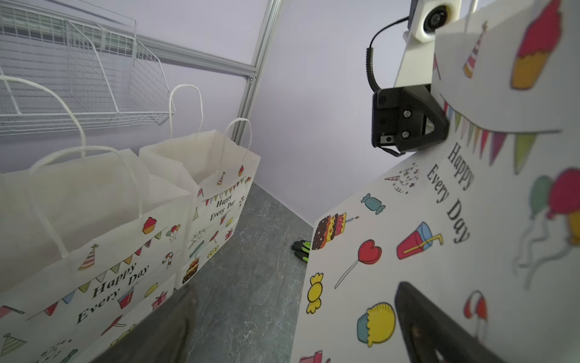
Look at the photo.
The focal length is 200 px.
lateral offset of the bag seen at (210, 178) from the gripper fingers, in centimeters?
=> 15.3 left
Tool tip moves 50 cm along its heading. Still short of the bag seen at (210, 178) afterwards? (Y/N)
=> N
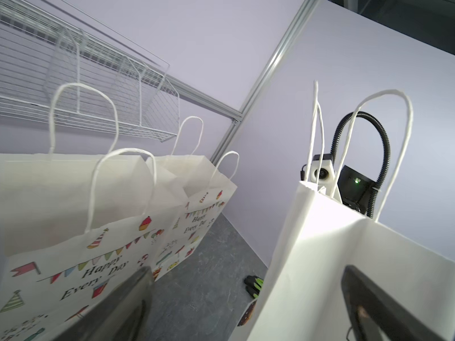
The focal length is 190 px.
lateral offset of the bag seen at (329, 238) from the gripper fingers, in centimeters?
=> 6.4 right
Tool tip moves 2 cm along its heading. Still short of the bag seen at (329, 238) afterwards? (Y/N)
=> Y
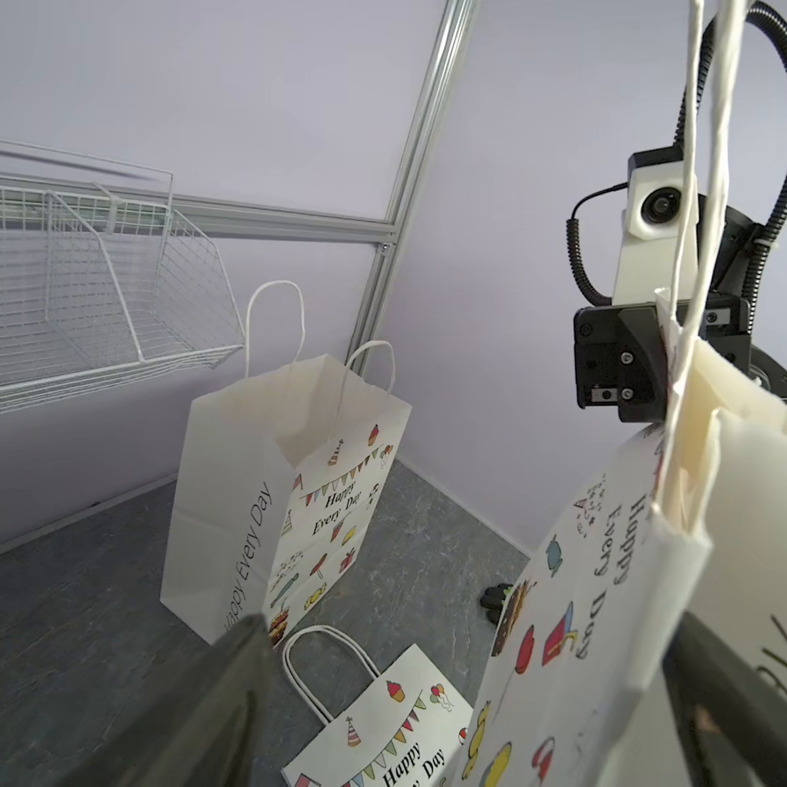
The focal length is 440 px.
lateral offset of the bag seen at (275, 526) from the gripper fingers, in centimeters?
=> 17.5 left
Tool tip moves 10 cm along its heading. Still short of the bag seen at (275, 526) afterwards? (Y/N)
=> Y
